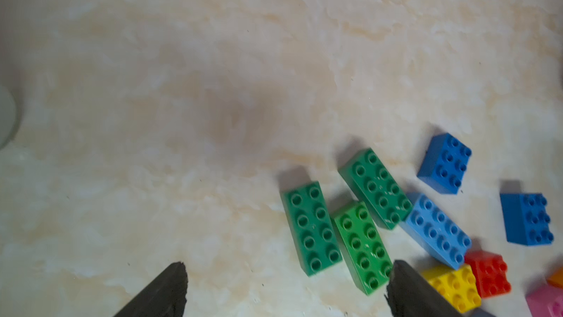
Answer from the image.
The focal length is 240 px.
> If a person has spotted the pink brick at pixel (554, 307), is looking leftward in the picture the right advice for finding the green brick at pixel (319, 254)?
yes
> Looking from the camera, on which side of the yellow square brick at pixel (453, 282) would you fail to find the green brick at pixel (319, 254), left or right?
right
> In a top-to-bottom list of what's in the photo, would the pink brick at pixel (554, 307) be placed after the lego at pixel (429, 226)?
yes
